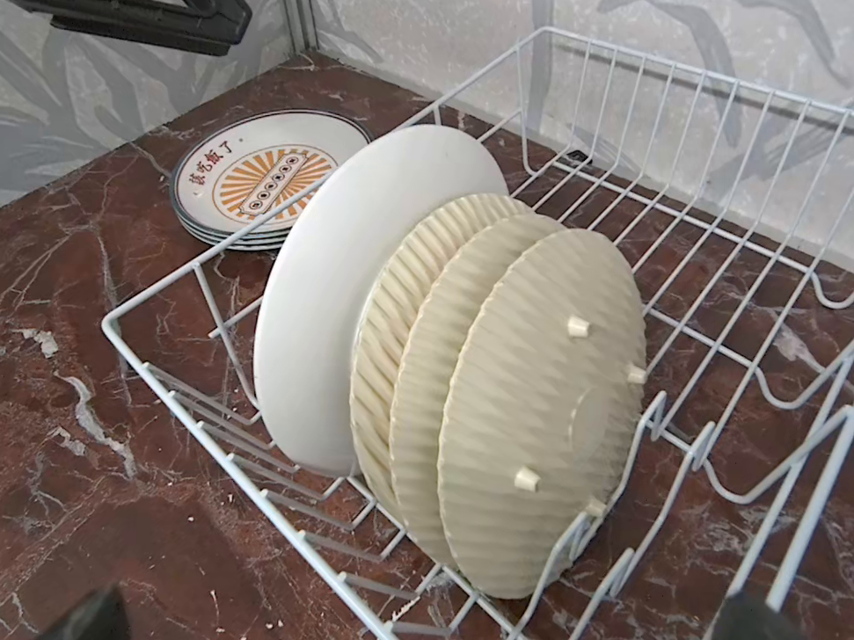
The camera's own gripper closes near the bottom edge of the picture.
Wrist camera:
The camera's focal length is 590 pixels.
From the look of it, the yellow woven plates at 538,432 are 26.7 cm from the camera.
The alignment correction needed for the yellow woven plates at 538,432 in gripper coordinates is 5.4 cm to the right and 8.9 cm down.
